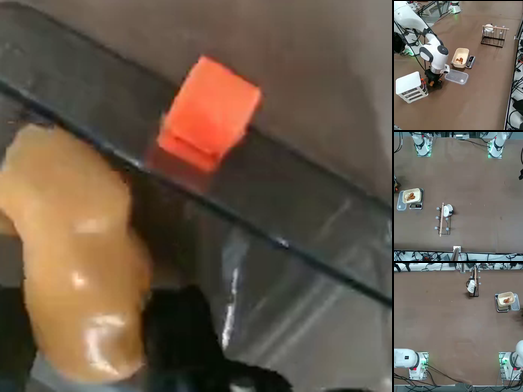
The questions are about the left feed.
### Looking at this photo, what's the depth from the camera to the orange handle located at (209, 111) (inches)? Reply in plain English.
The z-distance from the camera to the orange handle located at (209, 111) is 4.5 inches.

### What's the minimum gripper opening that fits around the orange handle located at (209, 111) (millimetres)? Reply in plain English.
From the image, the width of the orange handle located at (209, 111) is estimated at 16 millimetres.

